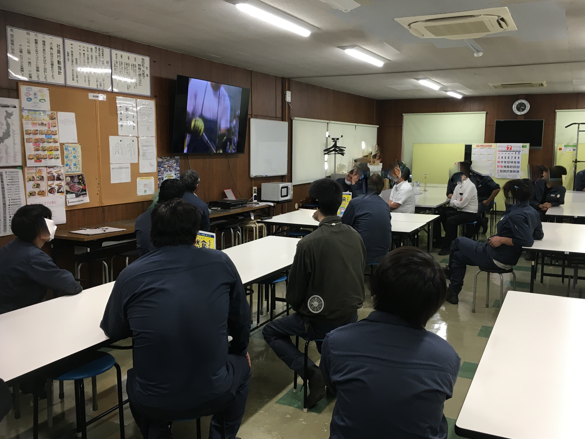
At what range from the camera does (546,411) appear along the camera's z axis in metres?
1.55

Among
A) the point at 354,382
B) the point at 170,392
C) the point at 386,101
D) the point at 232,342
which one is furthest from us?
the point at 386,101

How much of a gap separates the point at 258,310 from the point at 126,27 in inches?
120

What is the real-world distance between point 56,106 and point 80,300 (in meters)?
2.59

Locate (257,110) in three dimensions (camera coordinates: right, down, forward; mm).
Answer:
(-555, -1742, 7483)

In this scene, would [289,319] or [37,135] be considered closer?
[289,319]

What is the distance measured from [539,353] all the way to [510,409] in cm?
52

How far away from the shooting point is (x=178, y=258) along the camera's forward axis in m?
1.93

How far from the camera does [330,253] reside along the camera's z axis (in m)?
2.63

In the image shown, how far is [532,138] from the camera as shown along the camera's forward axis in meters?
10.5

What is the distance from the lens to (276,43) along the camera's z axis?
5.32 m

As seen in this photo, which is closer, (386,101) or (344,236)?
(344,236)

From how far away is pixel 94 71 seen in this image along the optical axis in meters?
4.81

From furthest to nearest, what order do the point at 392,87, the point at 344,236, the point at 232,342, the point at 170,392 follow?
the point at 392,87 > the point at 344,236 > the point at 232,342 > the point at 170,392

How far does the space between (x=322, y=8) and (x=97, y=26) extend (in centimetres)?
224

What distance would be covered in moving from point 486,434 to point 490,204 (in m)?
7.46

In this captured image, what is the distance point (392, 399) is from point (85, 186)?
4342 mm

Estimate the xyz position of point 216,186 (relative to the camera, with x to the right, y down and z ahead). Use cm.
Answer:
(-110, -47, 677)

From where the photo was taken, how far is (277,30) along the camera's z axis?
4.73 metres

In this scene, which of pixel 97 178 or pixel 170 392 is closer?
pixel 170 392

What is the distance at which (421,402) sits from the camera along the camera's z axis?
130 cm

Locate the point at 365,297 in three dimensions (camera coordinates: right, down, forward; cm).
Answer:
(74, 79, 474)

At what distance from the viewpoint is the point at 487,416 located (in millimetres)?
1520
